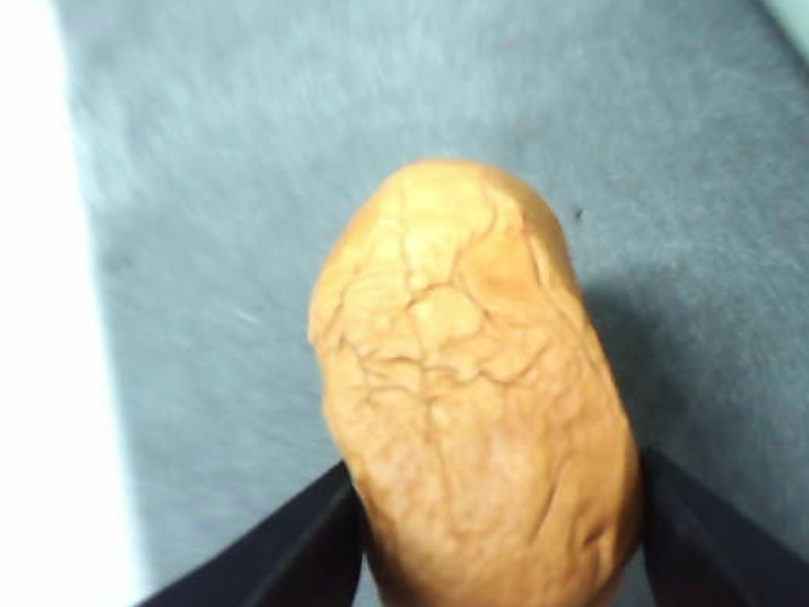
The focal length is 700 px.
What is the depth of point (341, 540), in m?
0.103
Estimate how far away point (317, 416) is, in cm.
19.0
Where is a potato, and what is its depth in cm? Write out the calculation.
Pixel: (475, 410)
Opposite edges: (344, 457), (611, 376)
Span in pixels = sqrt((611 - 344)**2 + (457 - 376)**2) = 279 px
Physical span ~ 4.3 cm
Depth = focal length * physical span / span in pixels = 700 * 4.3 / 279 = 10.8 cm
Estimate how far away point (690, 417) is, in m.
0.172
